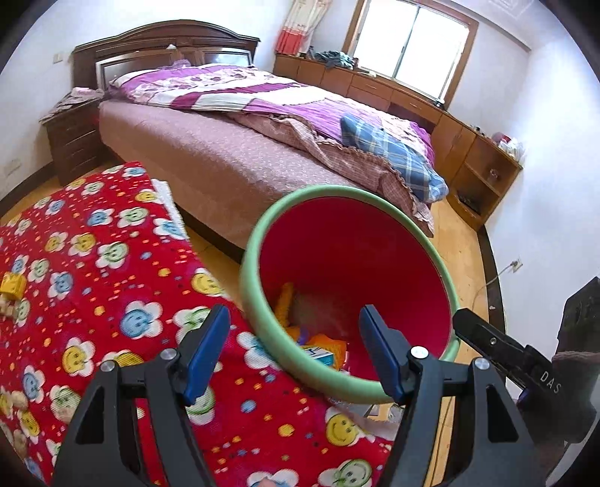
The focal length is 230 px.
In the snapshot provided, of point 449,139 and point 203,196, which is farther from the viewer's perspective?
point 449,139

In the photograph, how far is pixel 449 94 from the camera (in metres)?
1.881

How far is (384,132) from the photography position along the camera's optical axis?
24.68 inches

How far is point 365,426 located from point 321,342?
8.25 inches

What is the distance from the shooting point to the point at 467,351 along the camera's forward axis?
2.696 feet

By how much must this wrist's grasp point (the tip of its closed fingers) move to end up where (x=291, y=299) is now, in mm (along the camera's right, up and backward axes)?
(-9, -55, -263)

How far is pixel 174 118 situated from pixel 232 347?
3.102 ft

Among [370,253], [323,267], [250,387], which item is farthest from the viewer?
[323,267]

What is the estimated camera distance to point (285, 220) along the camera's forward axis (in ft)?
0.830

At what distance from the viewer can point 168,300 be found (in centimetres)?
16.2

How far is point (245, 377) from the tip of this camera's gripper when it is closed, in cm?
6.7

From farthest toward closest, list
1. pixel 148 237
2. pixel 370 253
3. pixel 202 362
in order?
pixel 370 253 > pixel 148 237 > pixel 202 362

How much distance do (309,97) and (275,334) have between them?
1.473 m

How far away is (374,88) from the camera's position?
6.927 feet

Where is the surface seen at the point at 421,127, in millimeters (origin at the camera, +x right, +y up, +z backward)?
(1406, 1364, -2078)

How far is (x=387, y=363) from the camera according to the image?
0.245ft

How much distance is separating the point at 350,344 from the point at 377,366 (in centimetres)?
34.8

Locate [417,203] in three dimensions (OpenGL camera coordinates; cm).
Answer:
(29.8, 11.0, -51.0)

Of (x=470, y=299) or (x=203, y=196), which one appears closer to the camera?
(x=203, y=196)

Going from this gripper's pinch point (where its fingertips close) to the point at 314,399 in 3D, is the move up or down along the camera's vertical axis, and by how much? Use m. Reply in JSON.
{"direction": "down", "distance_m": 0.073}

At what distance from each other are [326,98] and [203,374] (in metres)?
1.706

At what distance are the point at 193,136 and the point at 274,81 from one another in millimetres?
1405

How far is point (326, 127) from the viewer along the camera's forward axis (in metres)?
0.662

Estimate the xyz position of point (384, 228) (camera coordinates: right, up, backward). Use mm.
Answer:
(118, 27, -299)

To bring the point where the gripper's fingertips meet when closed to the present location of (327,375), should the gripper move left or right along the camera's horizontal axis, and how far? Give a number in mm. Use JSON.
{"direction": "right", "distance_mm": 20}

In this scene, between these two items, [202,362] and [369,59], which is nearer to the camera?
[202,362]

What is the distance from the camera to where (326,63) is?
2.119 metres
